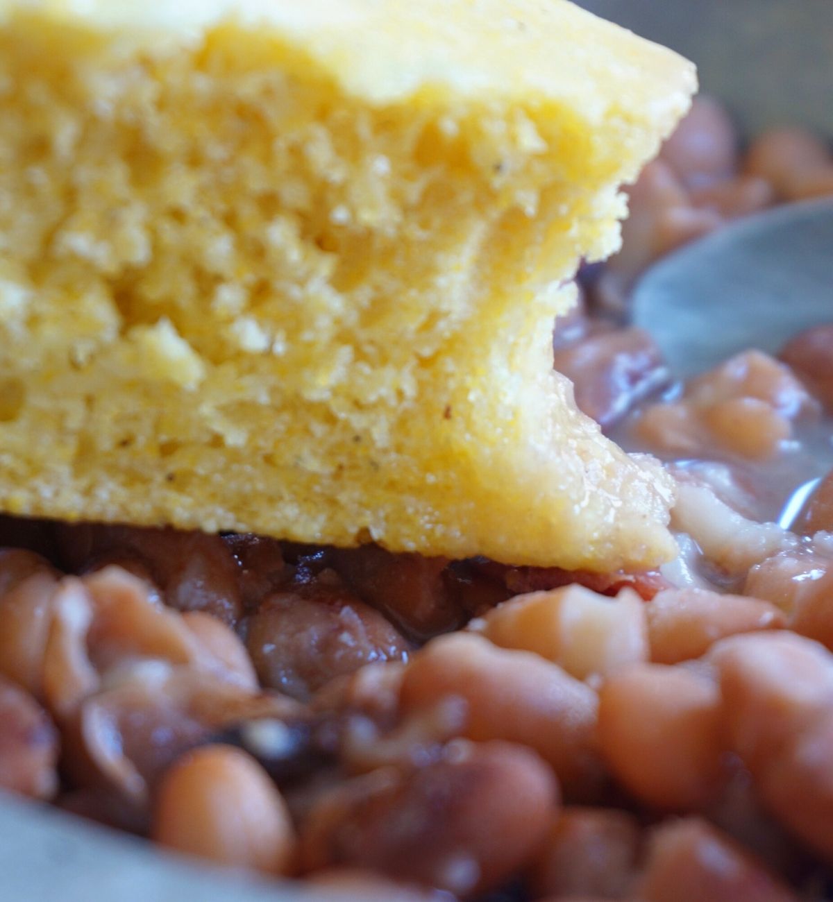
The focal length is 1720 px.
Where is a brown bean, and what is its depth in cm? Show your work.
Pixel: (439, 819)
Edge pixels: (301, 841), (556, 799)
Apparent size = sqrt((556 - 301)^2 + (841 - 799)^2) = 258 px
Real size ≈ 1.5 cm
Depth = focal length * real size / apparent size = 1720 * 1.5 / 258 = 10.0 cm
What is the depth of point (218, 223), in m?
0.122
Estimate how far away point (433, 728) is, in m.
0.108
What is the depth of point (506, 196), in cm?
12.6
